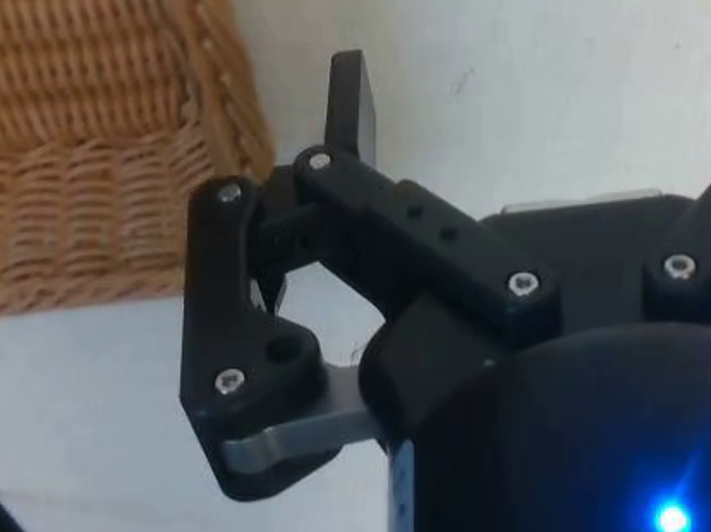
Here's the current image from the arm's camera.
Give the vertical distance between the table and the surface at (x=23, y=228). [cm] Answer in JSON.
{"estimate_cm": 4.0}
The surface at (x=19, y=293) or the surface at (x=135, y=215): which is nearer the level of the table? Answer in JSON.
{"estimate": "surface at (x=135, y=215)"}
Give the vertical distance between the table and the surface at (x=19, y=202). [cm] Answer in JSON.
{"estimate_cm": 3.0}
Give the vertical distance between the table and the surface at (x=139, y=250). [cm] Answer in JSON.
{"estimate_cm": 5.4}
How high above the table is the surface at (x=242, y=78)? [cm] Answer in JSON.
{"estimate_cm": 6.4}
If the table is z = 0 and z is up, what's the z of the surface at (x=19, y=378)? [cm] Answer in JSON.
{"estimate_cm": 0.0}
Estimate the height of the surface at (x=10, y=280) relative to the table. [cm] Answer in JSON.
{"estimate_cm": 6.1}
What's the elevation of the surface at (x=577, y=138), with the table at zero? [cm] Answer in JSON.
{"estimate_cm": 0.0}
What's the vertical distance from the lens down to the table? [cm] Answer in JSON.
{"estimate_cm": 32.0}
